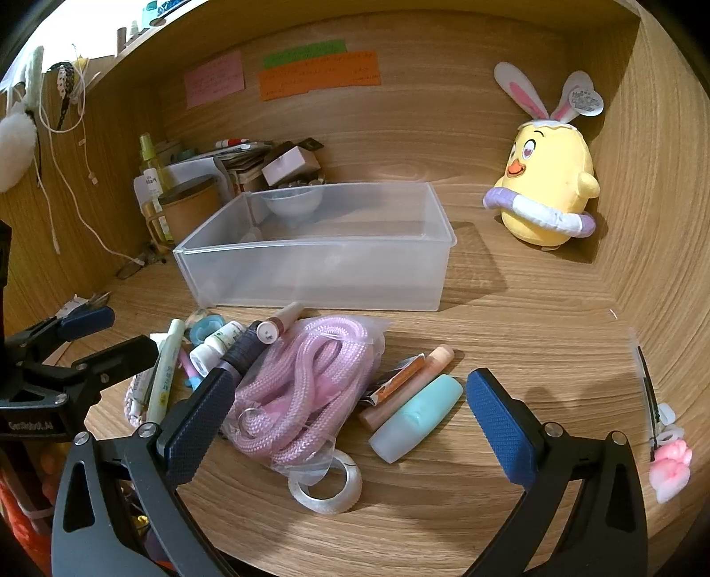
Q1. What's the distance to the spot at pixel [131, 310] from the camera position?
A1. Approx. 11.5 inches

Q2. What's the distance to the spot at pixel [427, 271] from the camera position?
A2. Approx. 8.4 inches

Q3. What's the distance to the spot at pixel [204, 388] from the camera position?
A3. Approx. 3.3 inches

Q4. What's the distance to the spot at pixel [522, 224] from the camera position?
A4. Approx. 11.3 inches

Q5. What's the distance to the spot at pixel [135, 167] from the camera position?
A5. Approx. 14.7 inches

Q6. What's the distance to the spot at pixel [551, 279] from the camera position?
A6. Approx. 10.2 inches

